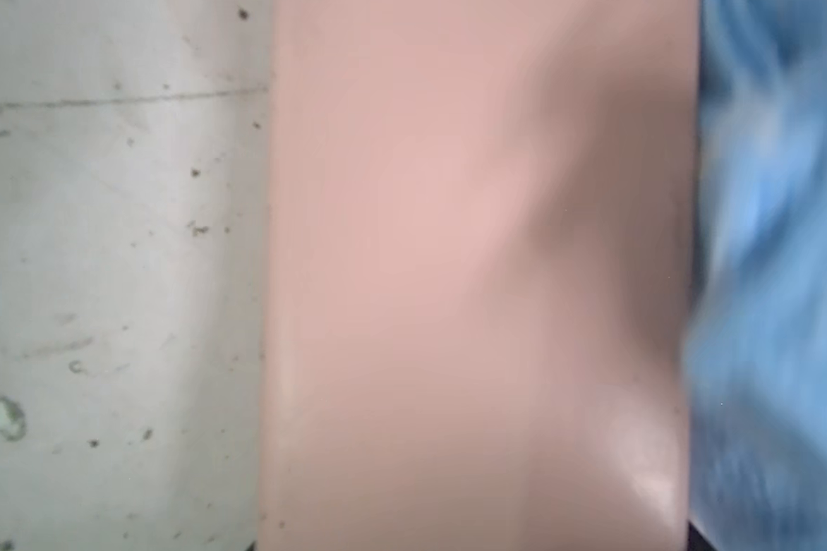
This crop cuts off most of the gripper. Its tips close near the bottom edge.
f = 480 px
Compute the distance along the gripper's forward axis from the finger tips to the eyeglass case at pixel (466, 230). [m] 0.007 metres.
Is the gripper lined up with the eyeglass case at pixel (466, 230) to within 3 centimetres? No.
